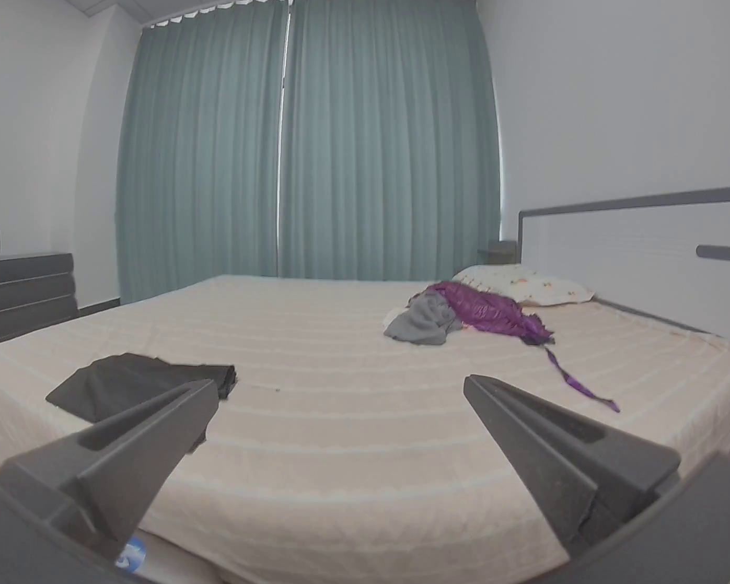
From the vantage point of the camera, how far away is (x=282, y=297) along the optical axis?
3.873ft

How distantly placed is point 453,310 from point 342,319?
36.0cm

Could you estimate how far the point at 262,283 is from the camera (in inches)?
57.88

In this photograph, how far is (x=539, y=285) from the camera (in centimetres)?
106.7

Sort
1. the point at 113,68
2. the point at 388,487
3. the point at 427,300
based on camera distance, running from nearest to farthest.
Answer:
1. the point at 388,487
2. the point at 427,300
3. the point at 113,68

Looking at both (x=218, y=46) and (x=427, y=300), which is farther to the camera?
(x=218, y=46)

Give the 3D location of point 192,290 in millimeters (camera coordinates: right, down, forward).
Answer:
(-855, 13, 1194)

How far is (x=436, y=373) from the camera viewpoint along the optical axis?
1.864 feet

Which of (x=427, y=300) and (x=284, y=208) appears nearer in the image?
(x=427, y=300)

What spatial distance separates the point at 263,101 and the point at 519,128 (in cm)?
188.7

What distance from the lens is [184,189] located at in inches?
70.56

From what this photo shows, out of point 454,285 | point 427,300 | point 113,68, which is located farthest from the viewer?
point 113,68

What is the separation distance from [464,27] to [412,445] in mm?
2776

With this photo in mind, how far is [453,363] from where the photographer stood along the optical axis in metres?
0.615

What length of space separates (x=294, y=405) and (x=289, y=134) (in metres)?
1.916

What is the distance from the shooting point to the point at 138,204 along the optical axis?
5.881 feet

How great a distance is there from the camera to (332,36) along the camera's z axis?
1.570 metres

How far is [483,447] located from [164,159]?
8.657ft

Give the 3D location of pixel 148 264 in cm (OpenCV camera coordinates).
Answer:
(-188.0, -18.2, 191.9)

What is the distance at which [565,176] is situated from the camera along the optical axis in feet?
3.895

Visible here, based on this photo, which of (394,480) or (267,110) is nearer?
(394,480)

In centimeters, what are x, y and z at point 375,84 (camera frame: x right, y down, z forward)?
(11.9, -153.8, 167.8)

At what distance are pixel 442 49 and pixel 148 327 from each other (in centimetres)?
258.1
